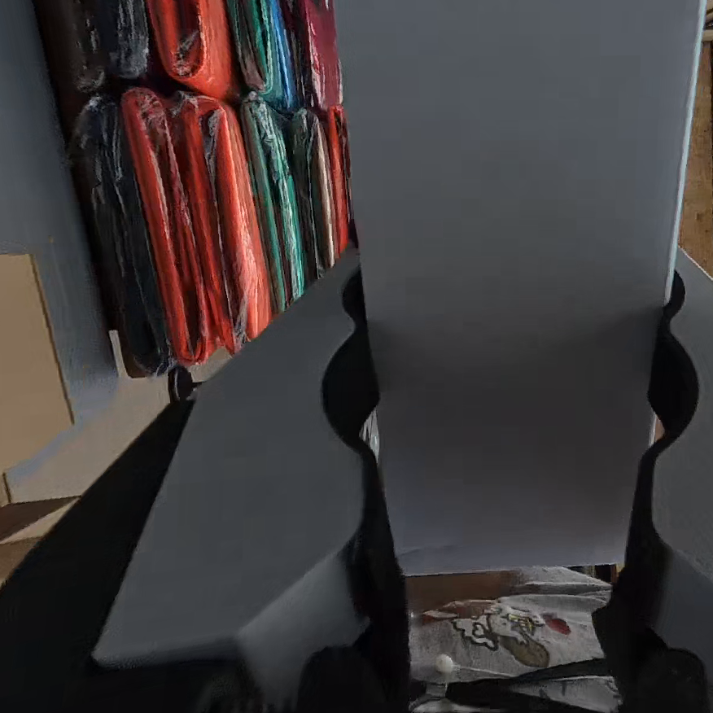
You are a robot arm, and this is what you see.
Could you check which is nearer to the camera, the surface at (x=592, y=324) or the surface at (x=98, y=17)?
the surface at (x=592, y=324)
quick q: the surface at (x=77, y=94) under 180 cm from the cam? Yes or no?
yes
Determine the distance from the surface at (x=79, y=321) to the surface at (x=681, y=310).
92.0 cm
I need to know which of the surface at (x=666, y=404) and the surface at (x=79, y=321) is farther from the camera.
the surface at (x=79, y=321)
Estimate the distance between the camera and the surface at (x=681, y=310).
9.8 cm
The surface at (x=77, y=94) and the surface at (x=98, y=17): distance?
9.7 cm
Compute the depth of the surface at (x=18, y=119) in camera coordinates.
84.0 cm
